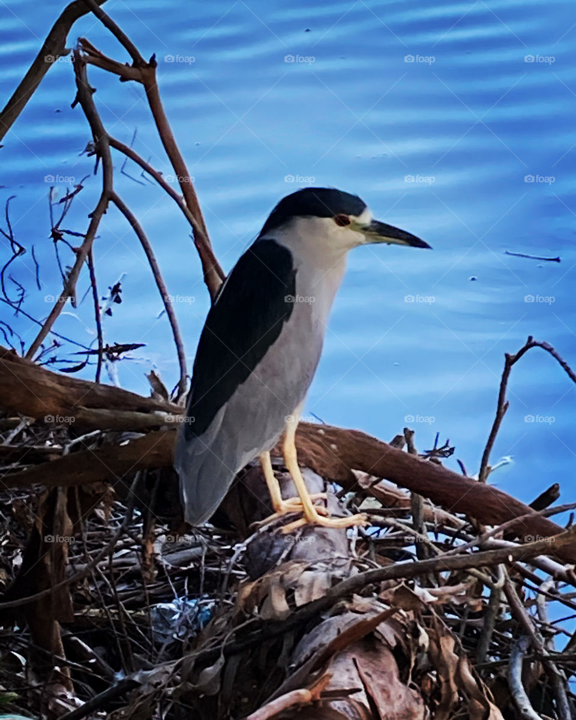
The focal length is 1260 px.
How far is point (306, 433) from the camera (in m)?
1.439
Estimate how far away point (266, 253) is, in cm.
139.9
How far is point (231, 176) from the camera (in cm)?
192.9
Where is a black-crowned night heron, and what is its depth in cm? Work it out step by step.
Location: (269, 349)
Opposite edges: (200, 522), (327, 188)
Apparent size = √((327 - 200)² + (522 - 188)²) = 357 px
True size ≈ 39.1 cm
Depth = focal length · true size / apparent size = 1260 · 39.1 / 357 = 138.0 cm
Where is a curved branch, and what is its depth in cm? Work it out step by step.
Location: (100, 206)
Opposite edges: (31, 357), (78, 53)
Apparent size = √((78 - 31)² + (357 - 53)²) = 308 px
True size ≈ 39.5 cm
Depth = focal length · true size / apparent size = 1260 · 39.5 / 308 = 161.6 cm
